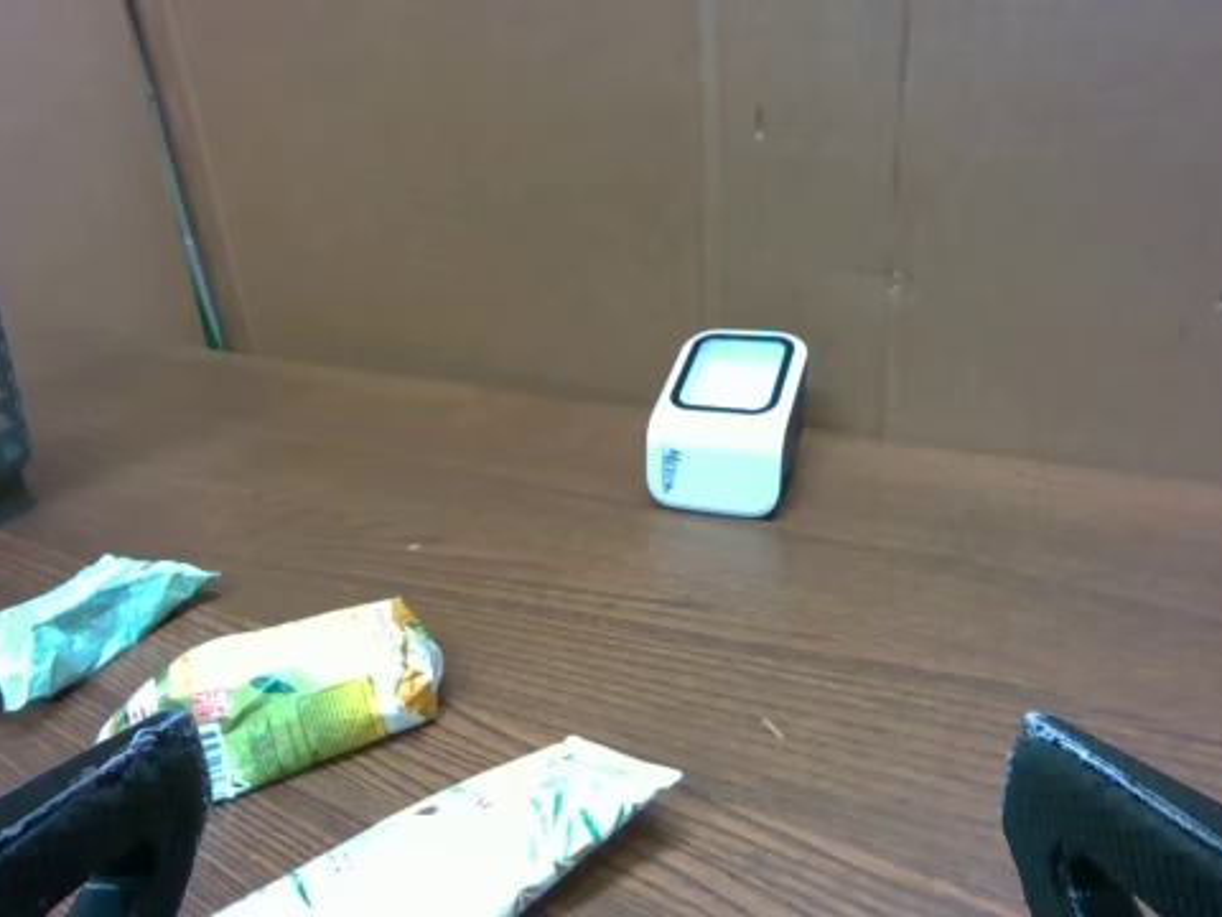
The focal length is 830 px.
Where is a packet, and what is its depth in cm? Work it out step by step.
Pixel: (311, 686)
Edge pixels: (245, 635), (298, 771)
Size in pixels = √((298 - 245)² + (771 - 635)²) = 146 px
Actual size ≈ 6.5 cm
Depth = focal length · actual size / size in pixels = 830 · 6.5 / 146 = 37.0 cm
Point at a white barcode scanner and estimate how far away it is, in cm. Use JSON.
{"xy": [724, 424], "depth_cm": 52.2}
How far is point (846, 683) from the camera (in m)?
0.384
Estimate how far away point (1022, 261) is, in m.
0.540
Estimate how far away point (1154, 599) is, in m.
0.422
